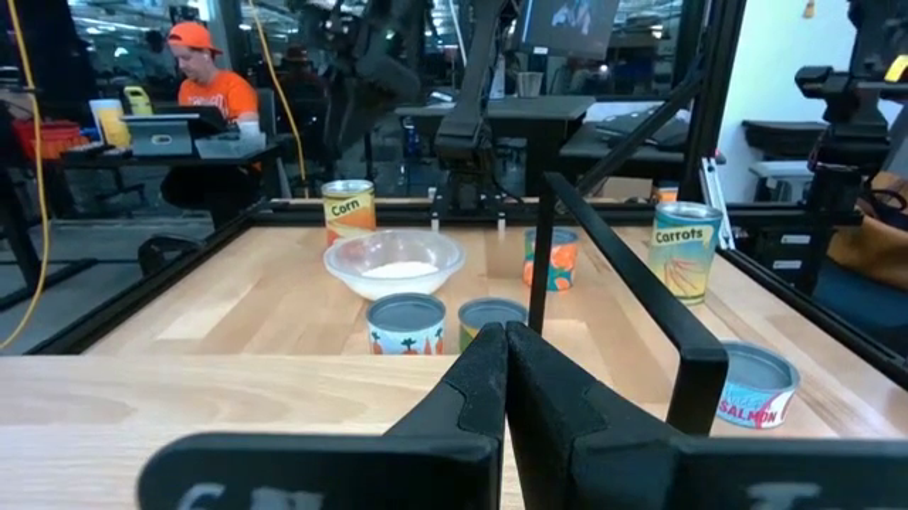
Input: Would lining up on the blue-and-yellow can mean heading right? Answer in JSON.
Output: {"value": true}
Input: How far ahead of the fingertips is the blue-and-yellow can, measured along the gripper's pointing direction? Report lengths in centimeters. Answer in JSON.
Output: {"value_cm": 35.4}
